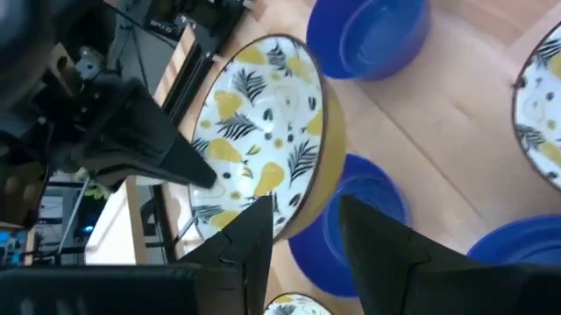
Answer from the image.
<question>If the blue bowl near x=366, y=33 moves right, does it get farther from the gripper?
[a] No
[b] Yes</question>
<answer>b</answer>
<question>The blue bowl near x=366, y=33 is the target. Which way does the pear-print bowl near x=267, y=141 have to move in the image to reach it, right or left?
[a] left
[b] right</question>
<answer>b</answer>
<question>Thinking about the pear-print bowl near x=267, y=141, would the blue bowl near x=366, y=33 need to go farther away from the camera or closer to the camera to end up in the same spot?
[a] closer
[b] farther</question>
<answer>a</answer>
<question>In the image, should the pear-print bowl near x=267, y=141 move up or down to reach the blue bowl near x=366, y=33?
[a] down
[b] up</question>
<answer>b</answer>
